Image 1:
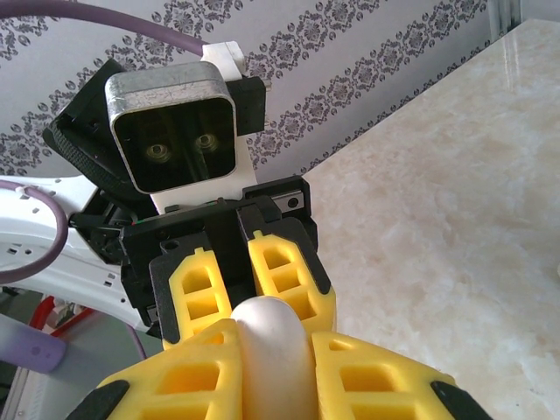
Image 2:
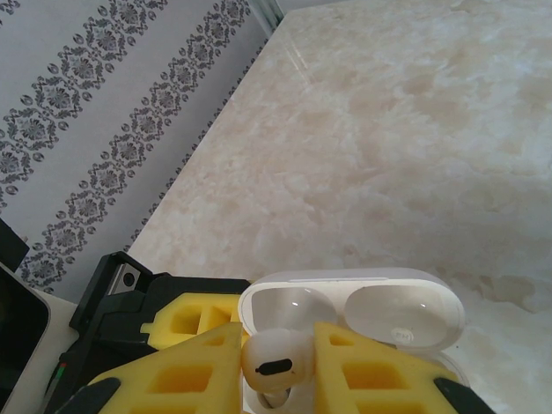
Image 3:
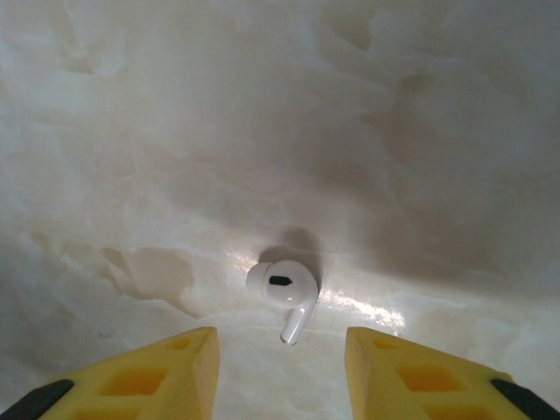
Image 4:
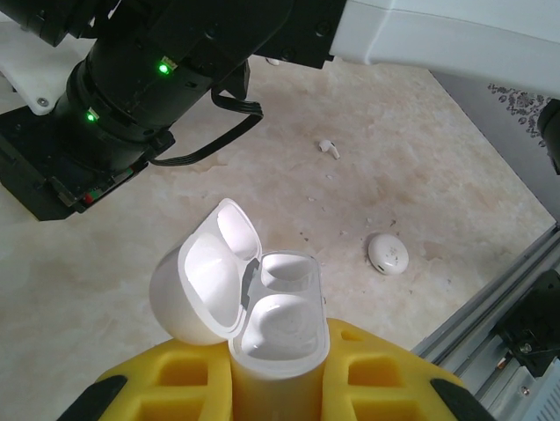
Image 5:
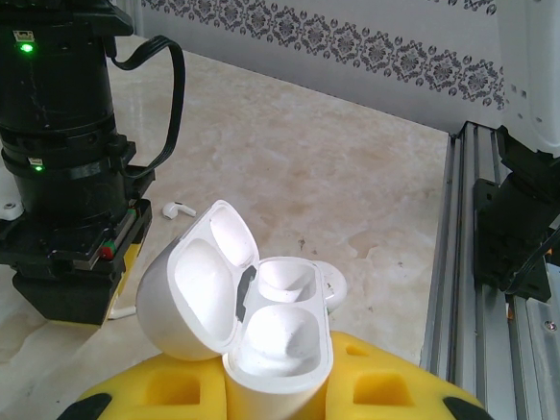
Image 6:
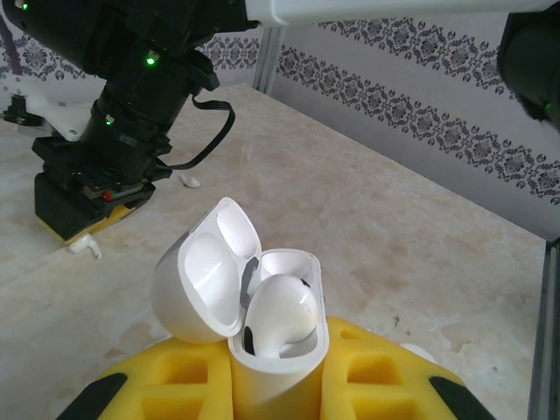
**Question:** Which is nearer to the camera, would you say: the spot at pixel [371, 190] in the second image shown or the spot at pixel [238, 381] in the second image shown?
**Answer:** spot at pixel [238, 381] in the second image shown

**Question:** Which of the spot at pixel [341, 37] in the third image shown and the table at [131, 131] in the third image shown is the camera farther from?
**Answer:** table at [131, 131] in the third image shown

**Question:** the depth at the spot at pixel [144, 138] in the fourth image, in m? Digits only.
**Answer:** 0.199

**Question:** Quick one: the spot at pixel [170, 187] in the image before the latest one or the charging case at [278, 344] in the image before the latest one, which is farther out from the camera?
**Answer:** spot at pixel [170, 187] in the image before the latest one

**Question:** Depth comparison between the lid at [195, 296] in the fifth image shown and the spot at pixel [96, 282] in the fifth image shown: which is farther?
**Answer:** spot at pixel [96, 282] in the fifth image shown

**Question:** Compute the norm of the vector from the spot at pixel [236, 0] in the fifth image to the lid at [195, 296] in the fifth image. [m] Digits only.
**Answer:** 0.786

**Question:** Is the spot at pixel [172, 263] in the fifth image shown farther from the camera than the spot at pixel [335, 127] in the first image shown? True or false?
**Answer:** false

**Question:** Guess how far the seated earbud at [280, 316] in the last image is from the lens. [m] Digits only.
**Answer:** 0.070

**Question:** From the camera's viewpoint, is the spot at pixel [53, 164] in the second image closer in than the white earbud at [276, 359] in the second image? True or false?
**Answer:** false

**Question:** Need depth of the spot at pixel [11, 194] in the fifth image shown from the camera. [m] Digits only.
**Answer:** 0.226

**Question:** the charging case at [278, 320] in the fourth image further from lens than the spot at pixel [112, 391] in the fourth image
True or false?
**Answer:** true

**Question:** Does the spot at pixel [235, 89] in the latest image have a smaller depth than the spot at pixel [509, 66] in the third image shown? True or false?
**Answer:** false

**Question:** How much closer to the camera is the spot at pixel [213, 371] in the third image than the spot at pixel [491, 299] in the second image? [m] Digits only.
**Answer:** 0.202

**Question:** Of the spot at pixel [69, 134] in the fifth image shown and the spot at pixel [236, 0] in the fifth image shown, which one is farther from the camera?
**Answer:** spot at pixel [236, 0] in the fifth image shown

